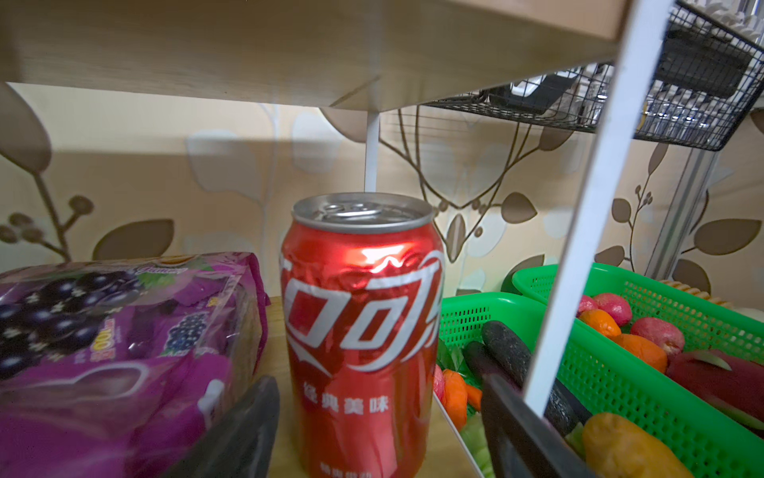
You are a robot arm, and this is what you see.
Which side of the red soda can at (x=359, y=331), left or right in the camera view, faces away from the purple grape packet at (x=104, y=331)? Right
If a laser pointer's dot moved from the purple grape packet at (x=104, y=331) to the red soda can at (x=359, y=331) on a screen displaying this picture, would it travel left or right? Right
